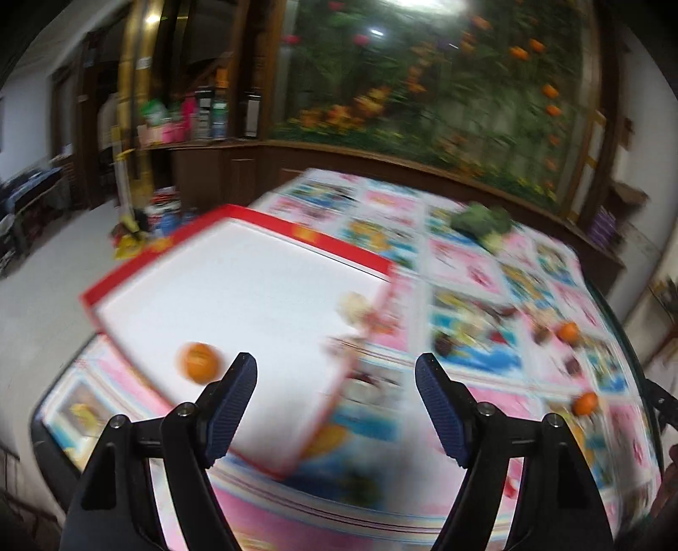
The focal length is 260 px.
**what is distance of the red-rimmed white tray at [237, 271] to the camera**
about 28.7 centimeters

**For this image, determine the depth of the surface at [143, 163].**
about 142.2 centimeters

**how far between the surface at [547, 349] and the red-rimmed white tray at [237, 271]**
about 40.8 centimeters

